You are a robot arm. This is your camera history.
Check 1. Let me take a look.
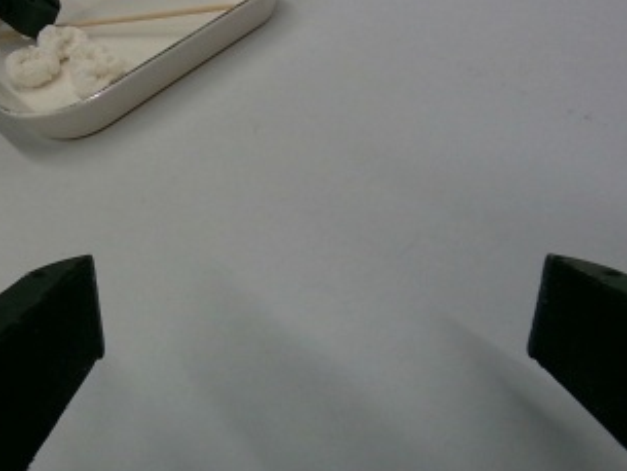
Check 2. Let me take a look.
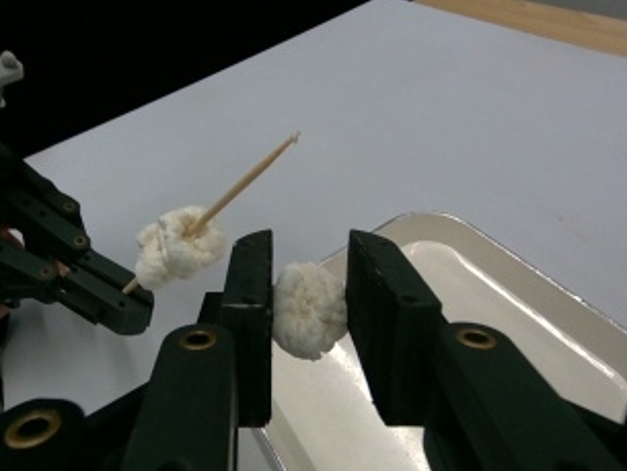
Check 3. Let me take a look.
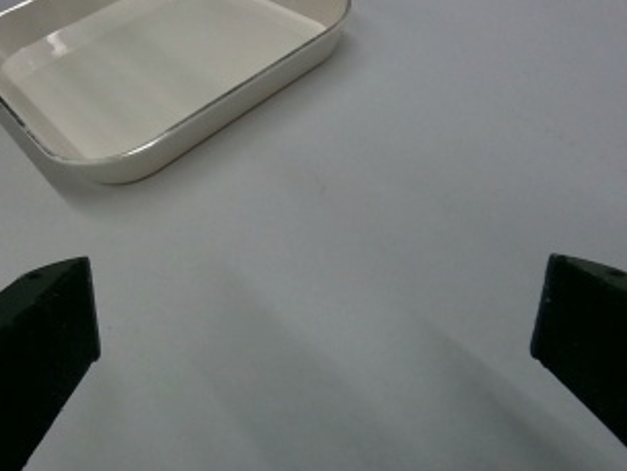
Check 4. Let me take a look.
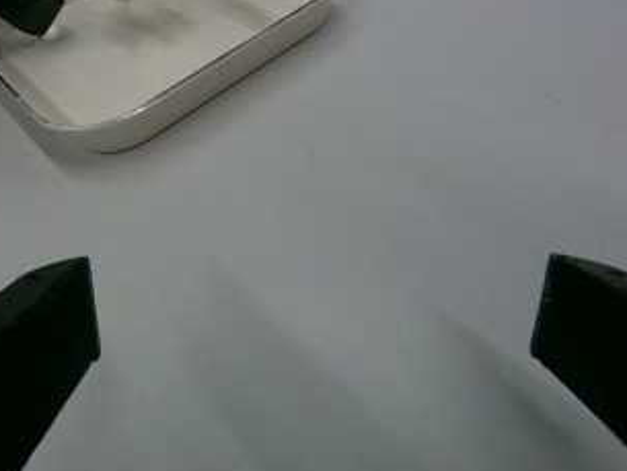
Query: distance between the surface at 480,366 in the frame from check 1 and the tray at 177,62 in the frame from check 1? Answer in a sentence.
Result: The 3D distance between the surface at 480,366 in the frame from check 1 and the tray at 177,62 in the frame from check 1 comes to 16 centimetres.
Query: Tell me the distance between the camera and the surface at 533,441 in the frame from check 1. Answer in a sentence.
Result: In camera coordinates, the surface at 533,441 in the frame from check 1 has a depth of 10 centimetres.
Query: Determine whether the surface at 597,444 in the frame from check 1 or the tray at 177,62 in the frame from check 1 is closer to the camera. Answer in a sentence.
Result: Comparing the surface at 597,444 in the frame from check 1 with the tray at 177,62 in the frame from check 1, the nearer to the camera is the surface at 597,444 in the frame from check 1.
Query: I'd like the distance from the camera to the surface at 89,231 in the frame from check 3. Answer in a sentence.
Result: Relative to the camera, the surface at 89,231 in the frame from check 3 sits at a depth of 15 centimetres.
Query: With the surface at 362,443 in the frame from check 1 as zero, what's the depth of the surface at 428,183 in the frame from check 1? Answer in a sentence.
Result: The depth gap between the surface at 362,443 in the frame from check 1 and the farther surface at 428,183 in the frame from check 1 is 5 centimetres.
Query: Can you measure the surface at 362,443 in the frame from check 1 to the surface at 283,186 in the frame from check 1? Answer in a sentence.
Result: As the crow flies, the surface at 362,443 in the frame from check 1 to the surface at 283,186 in the frame from check 1 is 9 centimetres.
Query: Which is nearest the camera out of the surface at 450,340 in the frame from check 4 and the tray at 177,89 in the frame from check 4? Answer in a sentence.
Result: Of the two, the surface at 450,340 in the frame from check 4 and the tray at 177,89 in the frame from check 4, the one nearest the camera is the surface at 450,340 in the frame from check 4.
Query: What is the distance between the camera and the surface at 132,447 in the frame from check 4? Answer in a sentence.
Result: Seen from the camera, the surface at 132,447 in the frame from check 4 lies at a depth of 11 centimetres.
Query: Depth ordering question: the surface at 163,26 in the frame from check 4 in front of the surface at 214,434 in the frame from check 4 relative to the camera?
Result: No.
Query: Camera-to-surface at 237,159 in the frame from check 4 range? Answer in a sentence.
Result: The surface at 237,159 in the frame from check 4 sits 16 centimetres from the camera.
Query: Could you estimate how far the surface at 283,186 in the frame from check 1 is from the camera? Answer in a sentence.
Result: Along the camera's viewing axis, the surface at 283,186 in the frame from check 1 is 15 centimetres out.
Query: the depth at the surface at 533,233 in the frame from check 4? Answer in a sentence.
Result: The distance from the camera to the surface at 533,233 in the frame from check 4 comes out to 14 centimetres.
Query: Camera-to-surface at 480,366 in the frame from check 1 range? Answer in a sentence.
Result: The surface at 480,366 in the frame from check 1 has a depth from the camera of 11 centimetres.
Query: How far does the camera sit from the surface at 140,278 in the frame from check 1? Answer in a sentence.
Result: The surface at 140,278 in the frame from check 1 has a depth from the camera of 13 centimetres.
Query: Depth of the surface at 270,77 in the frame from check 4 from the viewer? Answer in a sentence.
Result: Relative to the camera, the surface at 270,77 in the frame from check 4 sits at a depth of 19 centimetres.
